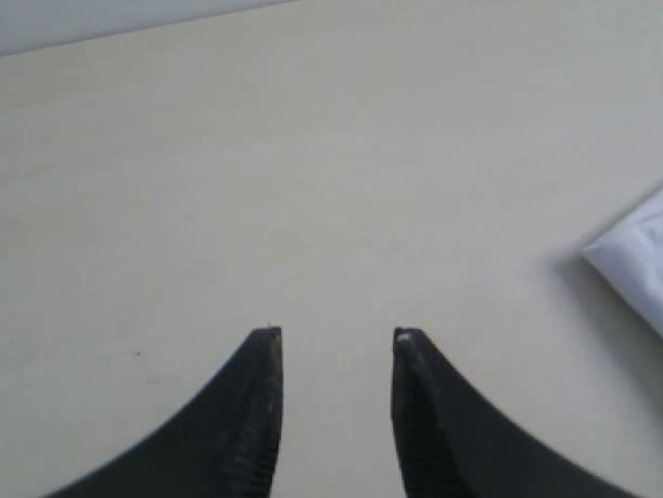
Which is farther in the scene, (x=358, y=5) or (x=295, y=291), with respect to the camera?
(x=358, y=5)

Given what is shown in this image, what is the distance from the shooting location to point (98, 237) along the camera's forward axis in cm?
31.0

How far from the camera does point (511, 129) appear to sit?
1.174 feet

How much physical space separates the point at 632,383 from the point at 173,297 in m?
0.250

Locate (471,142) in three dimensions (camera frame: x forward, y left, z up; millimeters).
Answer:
(352, -93, 71)

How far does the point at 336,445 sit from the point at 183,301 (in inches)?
4.39

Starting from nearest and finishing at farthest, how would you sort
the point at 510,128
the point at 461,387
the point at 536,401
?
the point at 461,387 → the point at 536,401 → the point at 510,128

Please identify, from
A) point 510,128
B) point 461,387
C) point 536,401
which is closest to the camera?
point 461,387

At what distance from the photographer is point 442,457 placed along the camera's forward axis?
0.252 ft

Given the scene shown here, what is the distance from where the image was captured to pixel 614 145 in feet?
1.166

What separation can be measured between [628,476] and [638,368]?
0.185 ft

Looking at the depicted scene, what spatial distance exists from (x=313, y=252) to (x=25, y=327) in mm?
157

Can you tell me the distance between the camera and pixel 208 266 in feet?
1.004

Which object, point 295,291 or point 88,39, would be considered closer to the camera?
point 295,291

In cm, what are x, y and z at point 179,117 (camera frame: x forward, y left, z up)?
(35.0, 10.0, 8.6)

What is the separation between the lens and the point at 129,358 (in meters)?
0.282

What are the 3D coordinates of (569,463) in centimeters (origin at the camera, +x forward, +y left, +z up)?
(7.0, -3.0, -2.7)

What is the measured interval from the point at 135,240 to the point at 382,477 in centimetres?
18.5

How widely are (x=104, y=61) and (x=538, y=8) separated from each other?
32.6cm

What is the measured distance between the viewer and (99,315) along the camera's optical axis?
0.291m

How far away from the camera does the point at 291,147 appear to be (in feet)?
1.130

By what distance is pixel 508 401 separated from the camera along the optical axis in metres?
0.279

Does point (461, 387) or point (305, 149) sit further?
point (305, 149)
